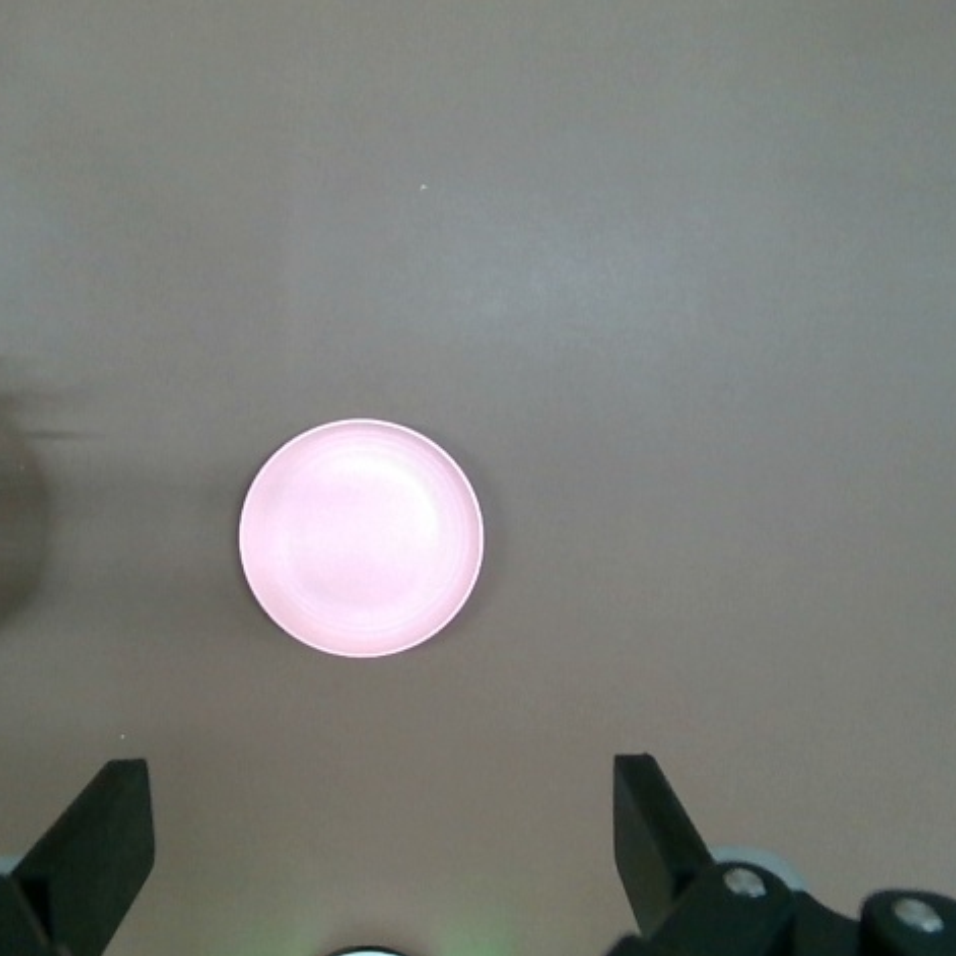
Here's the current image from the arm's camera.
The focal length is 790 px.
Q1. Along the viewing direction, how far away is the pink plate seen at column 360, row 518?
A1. approximately 647 millimeters

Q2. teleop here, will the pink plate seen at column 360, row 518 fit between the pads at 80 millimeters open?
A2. no

